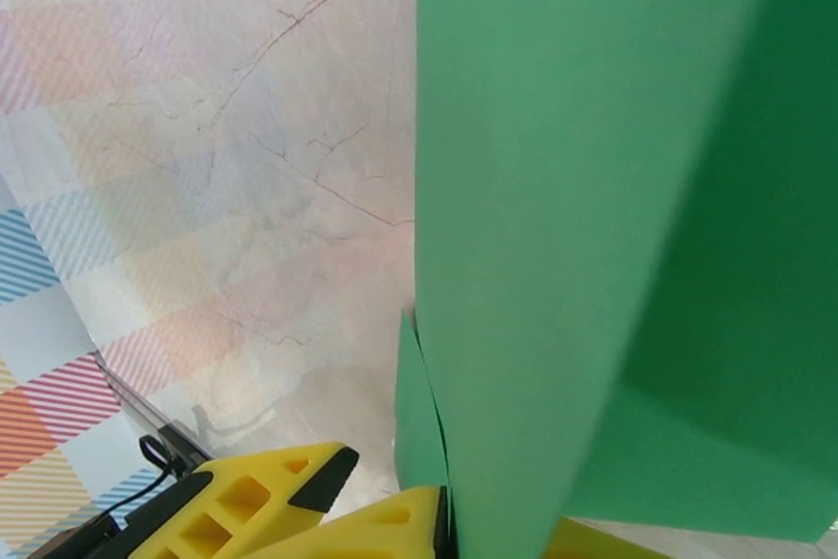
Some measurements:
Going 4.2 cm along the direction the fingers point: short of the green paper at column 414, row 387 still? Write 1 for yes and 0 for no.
1
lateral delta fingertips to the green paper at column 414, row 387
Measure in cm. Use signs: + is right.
-1
